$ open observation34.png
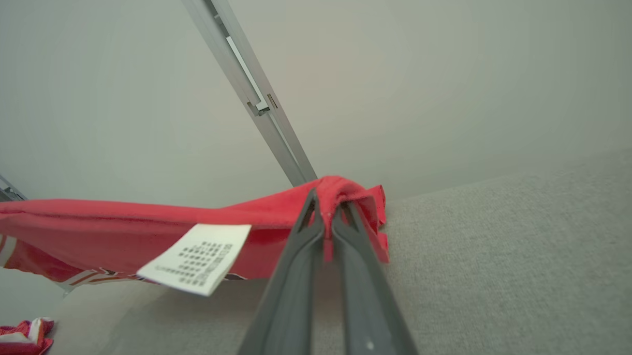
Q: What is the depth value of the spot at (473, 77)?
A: 18.3 inches
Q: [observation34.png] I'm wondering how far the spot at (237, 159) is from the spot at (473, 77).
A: 21.7 inches
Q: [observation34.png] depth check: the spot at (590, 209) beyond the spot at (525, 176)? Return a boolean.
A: false
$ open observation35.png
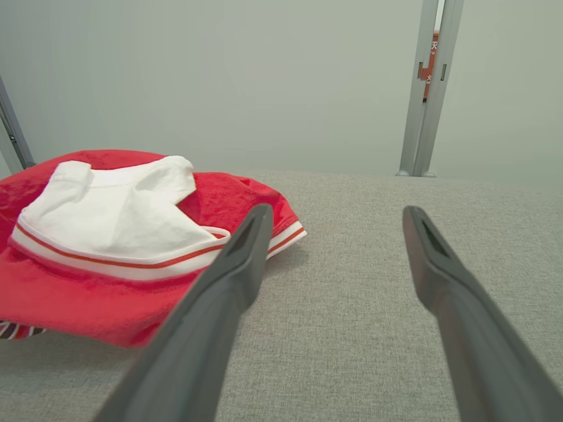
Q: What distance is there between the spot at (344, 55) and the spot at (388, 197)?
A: 16.0 inches
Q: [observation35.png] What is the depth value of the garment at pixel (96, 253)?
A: 8.6 inches
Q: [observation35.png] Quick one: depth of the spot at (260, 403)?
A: 7.9 inches
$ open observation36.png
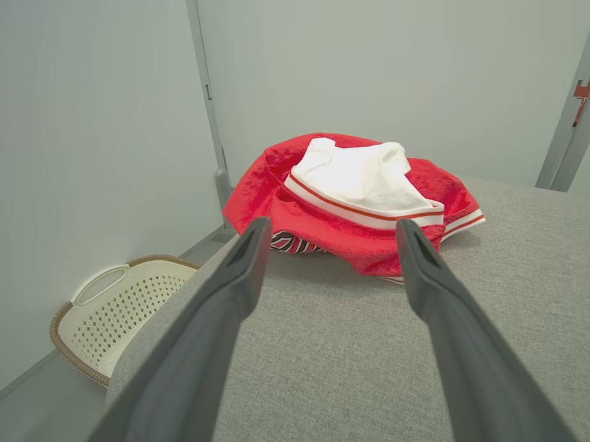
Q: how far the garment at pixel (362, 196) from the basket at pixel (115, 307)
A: 24.1 inches
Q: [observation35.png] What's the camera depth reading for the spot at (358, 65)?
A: 25.7 inches
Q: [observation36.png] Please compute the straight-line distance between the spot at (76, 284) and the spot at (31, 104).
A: 12.4 inches
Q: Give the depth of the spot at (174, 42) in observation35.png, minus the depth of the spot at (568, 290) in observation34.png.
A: 20.5 inches
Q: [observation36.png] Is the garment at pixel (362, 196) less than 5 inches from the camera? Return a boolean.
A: false
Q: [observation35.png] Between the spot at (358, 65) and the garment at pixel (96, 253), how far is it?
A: 24.4 inches
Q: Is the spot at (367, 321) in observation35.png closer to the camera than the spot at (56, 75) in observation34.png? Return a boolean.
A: true
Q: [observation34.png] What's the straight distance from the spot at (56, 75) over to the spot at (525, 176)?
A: 37.9 inches
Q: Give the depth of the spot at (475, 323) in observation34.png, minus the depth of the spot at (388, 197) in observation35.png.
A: -8.4 inches
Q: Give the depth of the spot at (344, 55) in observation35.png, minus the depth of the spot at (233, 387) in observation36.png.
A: 16.6 inches
